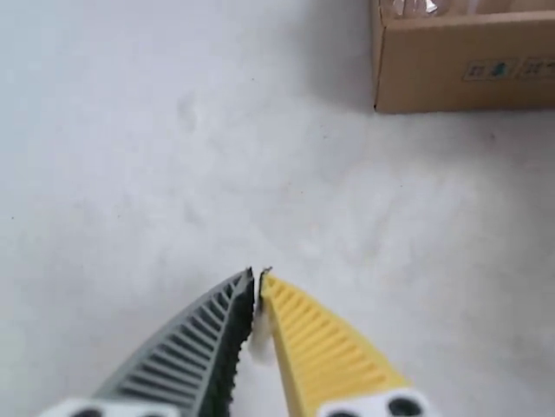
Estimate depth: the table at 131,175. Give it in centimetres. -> Its depth is about 21.4 cm.
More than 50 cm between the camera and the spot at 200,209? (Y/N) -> N
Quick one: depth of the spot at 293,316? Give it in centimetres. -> Estimated at 11.0 cm.
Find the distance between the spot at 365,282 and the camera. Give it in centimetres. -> The spot at 365,282 sits about 16.8 cm away.
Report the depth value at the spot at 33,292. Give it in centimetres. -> That's 19.5 cm.
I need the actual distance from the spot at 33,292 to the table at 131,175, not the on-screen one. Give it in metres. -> That's roughly 0.075 m.
